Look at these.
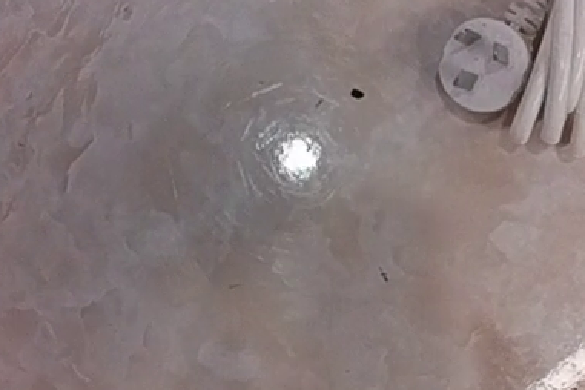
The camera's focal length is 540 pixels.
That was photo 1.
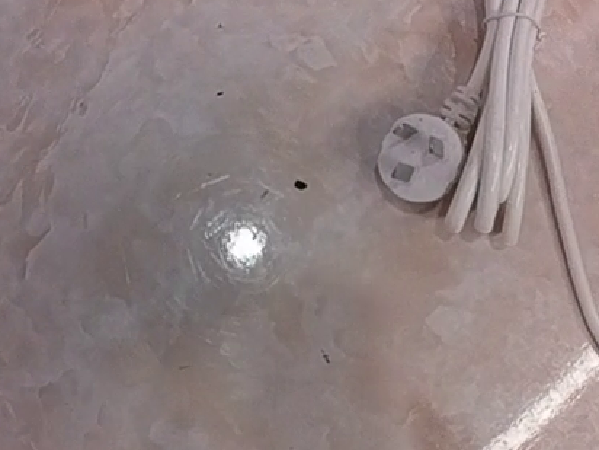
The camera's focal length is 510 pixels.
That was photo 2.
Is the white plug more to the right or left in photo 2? Right
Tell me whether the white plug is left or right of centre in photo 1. Right
